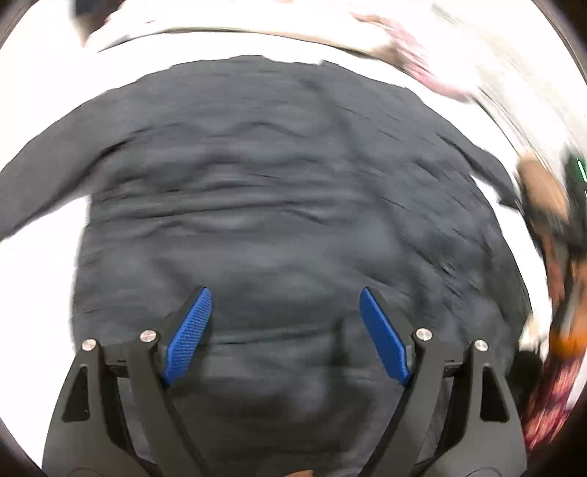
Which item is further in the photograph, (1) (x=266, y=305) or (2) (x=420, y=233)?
(2) (x=420, y=233)

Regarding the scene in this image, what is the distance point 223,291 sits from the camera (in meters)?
0.132

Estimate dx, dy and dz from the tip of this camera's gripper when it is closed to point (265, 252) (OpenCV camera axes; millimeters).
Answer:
(-15, -26, 19)

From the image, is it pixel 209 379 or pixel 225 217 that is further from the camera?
pixel 225 217

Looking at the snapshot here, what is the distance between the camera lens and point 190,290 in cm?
12.8

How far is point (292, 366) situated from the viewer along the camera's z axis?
12.3 centimetres

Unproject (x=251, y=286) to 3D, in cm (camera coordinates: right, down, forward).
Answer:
(-2.3, 2.9, 13.6)

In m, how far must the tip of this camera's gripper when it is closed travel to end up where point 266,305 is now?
0.016

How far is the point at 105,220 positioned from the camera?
13.2 centimetres

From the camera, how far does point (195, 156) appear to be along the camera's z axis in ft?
0.546

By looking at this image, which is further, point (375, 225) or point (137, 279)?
point (375, 225)

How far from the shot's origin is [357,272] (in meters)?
0.163

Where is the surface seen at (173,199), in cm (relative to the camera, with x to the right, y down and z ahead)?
(-8.7, -3.0, 15.2)

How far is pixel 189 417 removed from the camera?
9.2 centimetres

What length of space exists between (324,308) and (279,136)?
0.163 meters

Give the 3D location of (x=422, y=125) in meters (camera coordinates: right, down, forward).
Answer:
(0.239, -0.204, 0.314)

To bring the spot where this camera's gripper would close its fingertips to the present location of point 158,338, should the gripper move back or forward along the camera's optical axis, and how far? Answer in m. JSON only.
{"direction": "back", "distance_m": 0.063}

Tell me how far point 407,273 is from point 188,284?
0.171 meters

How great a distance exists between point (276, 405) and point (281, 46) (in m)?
0.711

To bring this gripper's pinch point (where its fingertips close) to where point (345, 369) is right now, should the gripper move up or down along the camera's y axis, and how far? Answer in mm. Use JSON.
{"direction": "down", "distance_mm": 51}

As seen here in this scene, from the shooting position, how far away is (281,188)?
0.594ft

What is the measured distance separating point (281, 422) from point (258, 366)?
0.040m

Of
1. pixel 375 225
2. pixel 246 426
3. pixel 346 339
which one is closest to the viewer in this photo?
pixel 246 426

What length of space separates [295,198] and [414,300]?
133 mm

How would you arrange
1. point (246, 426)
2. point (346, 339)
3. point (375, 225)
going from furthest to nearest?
point (375, 225) → point (346, 339) → point (246, 426)

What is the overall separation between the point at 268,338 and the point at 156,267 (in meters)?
0.085

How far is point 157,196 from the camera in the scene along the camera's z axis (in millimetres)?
150
